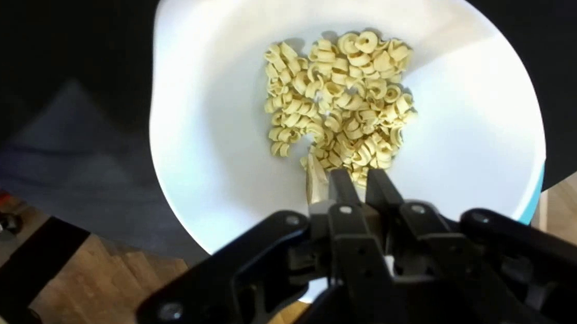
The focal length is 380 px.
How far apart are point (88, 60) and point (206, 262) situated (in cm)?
42.0

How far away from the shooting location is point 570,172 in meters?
0.44

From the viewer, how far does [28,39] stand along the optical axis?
0.43 m

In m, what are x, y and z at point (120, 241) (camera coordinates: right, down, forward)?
(-0.252, 0.120, 0.573)

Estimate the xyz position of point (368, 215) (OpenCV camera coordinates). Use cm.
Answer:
(3.1, 2.1, 14.5)

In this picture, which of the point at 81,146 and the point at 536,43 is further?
the point at 81,146

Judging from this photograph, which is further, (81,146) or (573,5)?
(81,146)

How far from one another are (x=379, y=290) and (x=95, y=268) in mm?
2040

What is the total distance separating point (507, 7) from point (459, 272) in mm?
378

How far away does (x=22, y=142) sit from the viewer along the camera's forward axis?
504 mm

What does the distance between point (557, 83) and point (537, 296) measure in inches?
15.12

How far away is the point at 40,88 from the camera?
461mm

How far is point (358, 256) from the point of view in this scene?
0.10 metres

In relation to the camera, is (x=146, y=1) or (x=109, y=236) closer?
(x=146, y=1)

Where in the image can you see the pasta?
(345, 99)

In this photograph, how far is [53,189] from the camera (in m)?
0.54

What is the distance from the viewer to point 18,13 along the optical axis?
418 mm

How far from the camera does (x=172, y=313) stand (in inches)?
3.30
